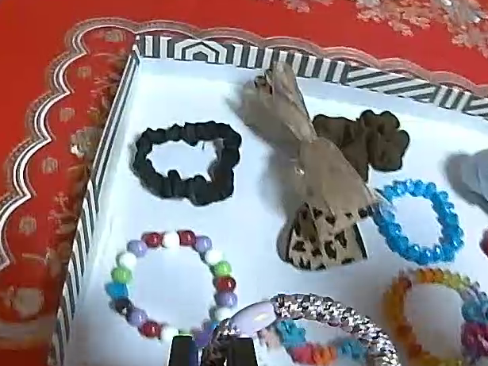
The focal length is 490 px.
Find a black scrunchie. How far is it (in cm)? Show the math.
Pixel: (198, 189)
Opposite edges: (135, 149), (233, 169)
Apparent size = sqrt((233 - 135)^2 + (169 - 149)^2) = 100 px
Physical size ≈ 6.0 cm
Depth = focal length * physical size / apparent size = 490 * 6.0 / 100 = 29.4 cm
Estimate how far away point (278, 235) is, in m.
0.283
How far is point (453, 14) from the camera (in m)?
0.448
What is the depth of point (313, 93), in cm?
33.6
